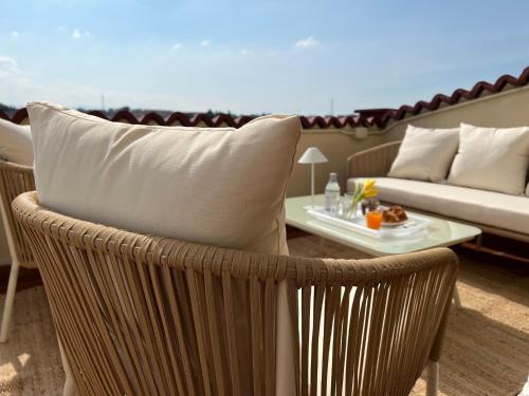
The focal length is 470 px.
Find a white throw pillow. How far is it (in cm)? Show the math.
Pixel: (167, 176)
Opposite edges: (36, 157), (284, 191)
Size in the image = √((284 - 36)² + (191 - 157)²) = 250 px
True size ≈ 54.2 cm
Distance = focal length · true size / size in the image = 470 · 54.2 / 250 = 101.9 cm
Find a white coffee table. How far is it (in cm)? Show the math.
Pixel: (379, 244)
Opposite edges: (288, 221), (480, 233)
Size in the image = √((480 - 288)² + (233 - 221)²) = 192 px
True size ≈ 85.9 cm
Distance = focal length · true size / size in the image = 470 · 85.9 / 192 = 210.3 cm
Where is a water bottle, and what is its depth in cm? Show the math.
Pixel: (331, 193)
Opposite edges: (330, 211), (333, 173)
Size in the image = √((333 - 330)² + (211 - 173)²) = 38 px
True size ≈ 20.2 cm
Distance = focal length · true size / size in the image = 470 · 20.2 / 38 = 249.8 cm
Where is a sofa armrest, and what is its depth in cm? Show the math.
Pixel: (372, 161)
Opposite edges: (345, 173), (401, 142)
Size in the image = √((401 - 345)² + (173 - 142)²) = 64 px
True size ≈ 47.1 cm
Distance = focal length · true size / size in the image = 470 · 47.1 / 64 = 345.9 cm
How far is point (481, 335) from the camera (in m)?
1.960
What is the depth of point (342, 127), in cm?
367.0
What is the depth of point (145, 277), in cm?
99.4
